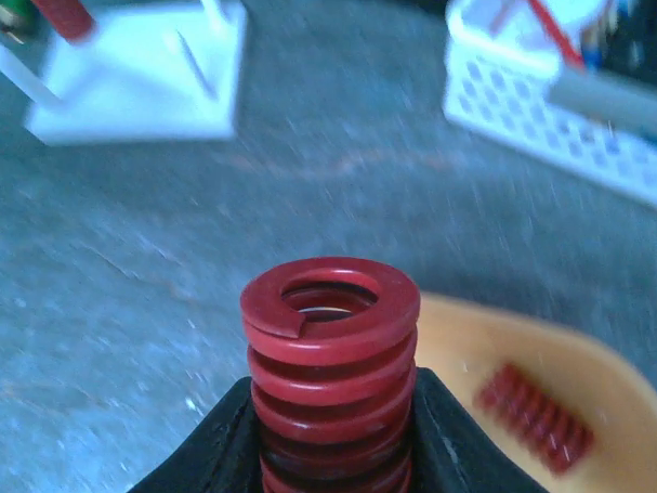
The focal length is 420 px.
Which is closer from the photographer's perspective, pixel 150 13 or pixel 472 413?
pixel 472 413

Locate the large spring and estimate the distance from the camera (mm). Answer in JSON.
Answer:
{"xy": [330, 347], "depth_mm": 67}

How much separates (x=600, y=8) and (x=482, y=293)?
0.796 ft

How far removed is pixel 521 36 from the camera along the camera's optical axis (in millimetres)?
311

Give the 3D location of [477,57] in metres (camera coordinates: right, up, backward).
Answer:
(0.080, 0.100, -0.224)

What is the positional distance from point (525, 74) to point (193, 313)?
0.763 ft

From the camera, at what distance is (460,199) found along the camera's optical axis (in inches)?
10.79

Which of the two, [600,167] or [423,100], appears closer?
[600,167]

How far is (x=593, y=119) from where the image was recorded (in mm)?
223

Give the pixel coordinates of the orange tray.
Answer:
(487, 315)

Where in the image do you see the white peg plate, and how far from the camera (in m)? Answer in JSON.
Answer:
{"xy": [141, 78], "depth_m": 0.316}

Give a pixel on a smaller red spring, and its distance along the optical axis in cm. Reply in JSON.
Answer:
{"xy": [533, 415], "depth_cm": 20.2}

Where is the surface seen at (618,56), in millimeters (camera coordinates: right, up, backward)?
(182, 119, -265)

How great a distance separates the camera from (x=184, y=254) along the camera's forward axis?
0.28m

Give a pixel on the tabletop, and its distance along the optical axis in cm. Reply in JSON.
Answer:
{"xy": [141, 272], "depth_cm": 27.5}

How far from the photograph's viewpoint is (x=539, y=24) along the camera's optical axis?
1.028 ft

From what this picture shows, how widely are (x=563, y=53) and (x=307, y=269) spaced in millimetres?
305

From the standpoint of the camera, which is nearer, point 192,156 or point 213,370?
point 213,370

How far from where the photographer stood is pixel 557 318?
0.798ft

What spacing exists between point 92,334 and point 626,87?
32.5 centimetres

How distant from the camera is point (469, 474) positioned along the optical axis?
0.179 ft

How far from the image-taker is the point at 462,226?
26.7 cm
